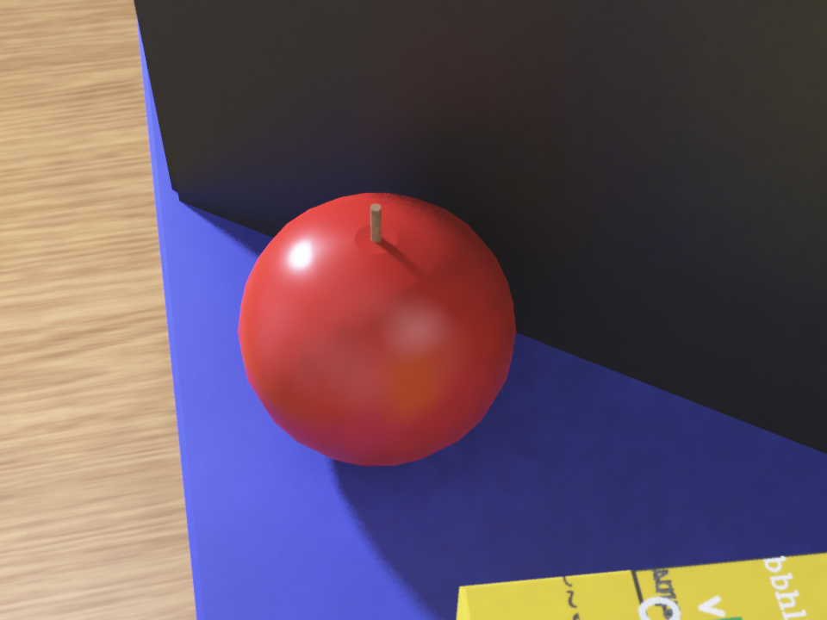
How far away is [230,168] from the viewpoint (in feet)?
1.11

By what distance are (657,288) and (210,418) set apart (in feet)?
0.42

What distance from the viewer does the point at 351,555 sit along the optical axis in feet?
0.92

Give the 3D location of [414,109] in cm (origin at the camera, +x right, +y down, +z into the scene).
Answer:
(0.0, -5.2, 28.6)

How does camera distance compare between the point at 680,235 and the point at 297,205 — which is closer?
the point at 680,235

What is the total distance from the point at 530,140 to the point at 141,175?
1252 millimetres

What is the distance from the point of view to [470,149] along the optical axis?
28.7cm

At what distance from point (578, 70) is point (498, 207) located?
53 millimetres

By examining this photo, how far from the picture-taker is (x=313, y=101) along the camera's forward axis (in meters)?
0.30

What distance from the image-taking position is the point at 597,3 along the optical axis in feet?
0.79

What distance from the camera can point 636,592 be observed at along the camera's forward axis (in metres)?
0.18

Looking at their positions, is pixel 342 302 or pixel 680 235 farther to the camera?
pixel 680 235

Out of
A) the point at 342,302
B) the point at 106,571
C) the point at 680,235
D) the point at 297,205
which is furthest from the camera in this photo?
the point at 106,571

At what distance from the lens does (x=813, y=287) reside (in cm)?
26.4

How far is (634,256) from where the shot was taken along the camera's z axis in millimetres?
285

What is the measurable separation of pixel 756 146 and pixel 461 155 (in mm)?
78

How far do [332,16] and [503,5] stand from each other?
0.162 ft

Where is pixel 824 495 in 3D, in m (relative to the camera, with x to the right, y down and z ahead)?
(0.110, 0.050, 0.293)

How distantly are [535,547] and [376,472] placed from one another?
0.05 meters

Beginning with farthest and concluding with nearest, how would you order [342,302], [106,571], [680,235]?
[106,571], [680,235], [342,302]

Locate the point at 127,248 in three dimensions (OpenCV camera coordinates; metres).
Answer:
(-0.357, -0.077, 1.366)

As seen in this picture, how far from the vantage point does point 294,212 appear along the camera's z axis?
34.0 centimetres
